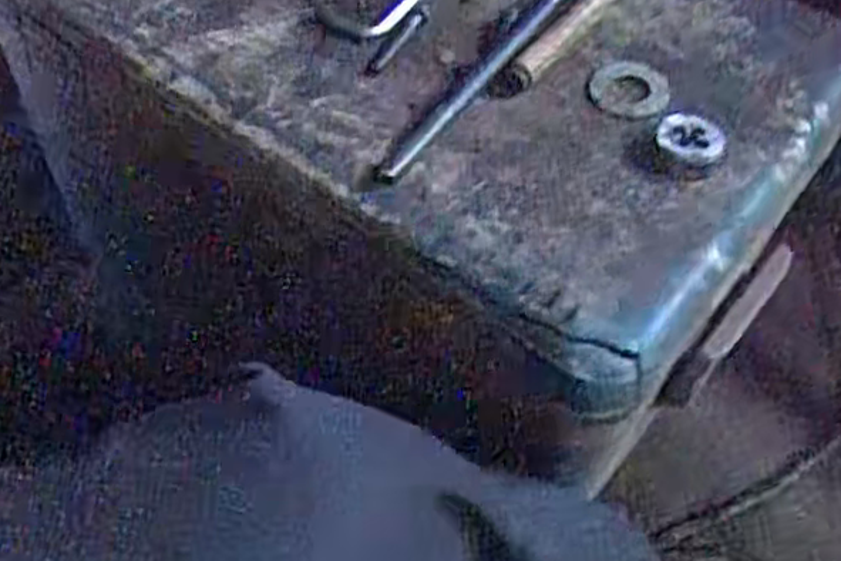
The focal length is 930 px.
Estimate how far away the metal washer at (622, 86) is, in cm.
51.9
